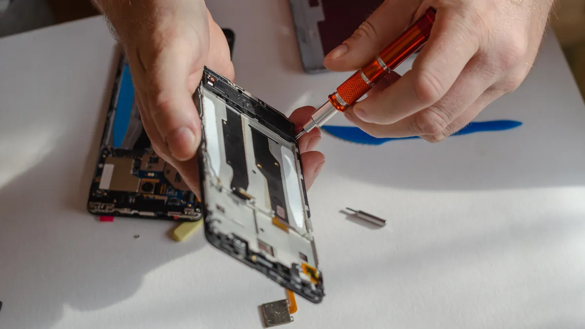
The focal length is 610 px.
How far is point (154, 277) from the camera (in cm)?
44.6
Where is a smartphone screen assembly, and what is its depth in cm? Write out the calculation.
Position in the image: (255, 187)
Opposite edges: (205, 67), (311, 301)
Size in pixels = sqrt((311 - 205)^2 + (301 - 67)^2) = 257 px
Physical size ≈ 15.0 cm
Depth = focal length * physical size / size in pixels = 610 * 15.0 / 257 = 35.6 cm
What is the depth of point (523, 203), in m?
0.482
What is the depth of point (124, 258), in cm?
45.3
